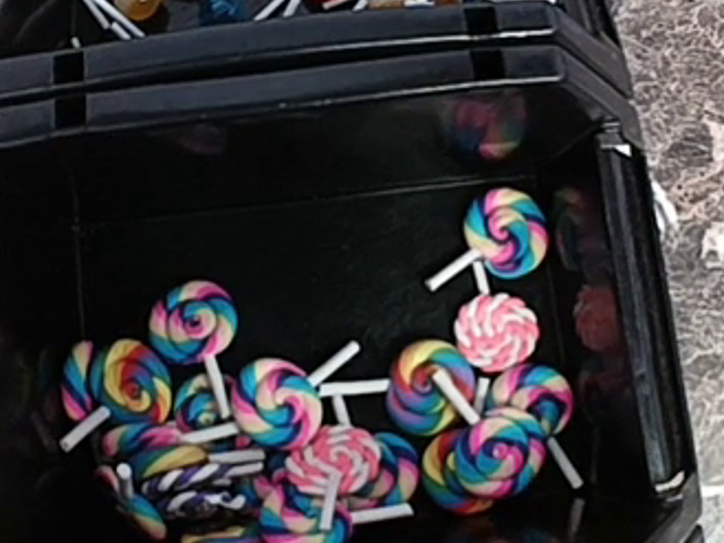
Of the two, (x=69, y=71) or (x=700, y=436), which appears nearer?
(x=69, y=71)

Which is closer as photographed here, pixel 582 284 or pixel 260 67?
pixel 260 67

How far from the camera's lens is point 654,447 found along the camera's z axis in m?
0.18

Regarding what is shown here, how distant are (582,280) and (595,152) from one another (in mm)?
37

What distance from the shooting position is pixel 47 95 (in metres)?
0.15

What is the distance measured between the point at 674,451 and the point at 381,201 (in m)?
0.11

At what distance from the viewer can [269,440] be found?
0.20m

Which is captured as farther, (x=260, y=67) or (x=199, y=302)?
(x=199, y=302)

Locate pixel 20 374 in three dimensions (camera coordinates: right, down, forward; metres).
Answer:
(-0.081, 0.025, 0.168)

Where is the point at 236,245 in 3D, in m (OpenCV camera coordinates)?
(-0.037, -0.008, 0.222)

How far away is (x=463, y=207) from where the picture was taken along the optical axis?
22.6 centimetres

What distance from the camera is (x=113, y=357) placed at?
7.92 inches

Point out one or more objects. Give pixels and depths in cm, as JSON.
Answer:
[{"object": "black three-part tray", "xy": [278, 82], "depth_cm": 15.2}]

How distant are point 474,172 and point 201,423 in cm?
10.6

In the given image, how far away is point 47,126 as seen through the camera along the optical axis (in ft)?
0.49

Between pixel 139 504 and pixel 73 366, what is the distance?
0.04m

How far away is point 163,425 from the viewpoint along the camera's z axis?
20.0 centimetres

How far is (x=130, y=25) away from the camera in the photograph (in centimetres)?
22.0
